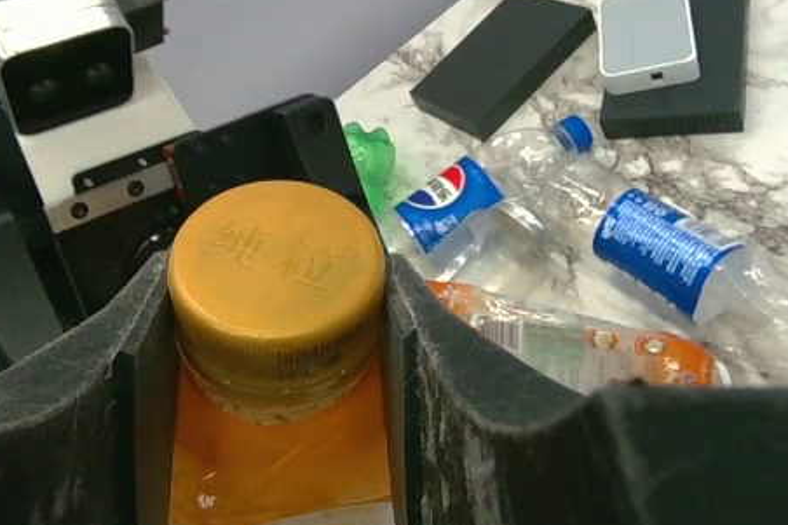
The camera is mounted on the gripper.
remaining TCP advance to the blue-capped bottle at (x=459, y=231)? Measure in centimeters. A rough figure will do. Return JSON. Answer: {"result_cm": 23}
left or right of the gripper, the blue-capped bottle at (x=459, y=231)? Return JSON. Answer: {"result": "right"}
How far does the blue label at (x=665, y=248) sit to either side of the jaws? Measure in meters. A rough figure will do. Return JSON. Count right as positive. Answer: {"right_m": 0.22}
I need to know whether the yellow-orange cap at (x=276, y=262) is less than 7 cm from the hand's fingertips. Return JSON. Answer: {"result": true}
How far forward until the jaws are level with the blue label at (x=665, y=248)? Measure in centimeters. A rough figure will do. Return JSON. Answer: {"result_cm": 16}
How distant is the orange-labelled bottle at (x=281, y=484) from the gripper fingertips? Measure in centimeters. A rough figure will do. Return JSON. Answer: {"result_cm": 4}
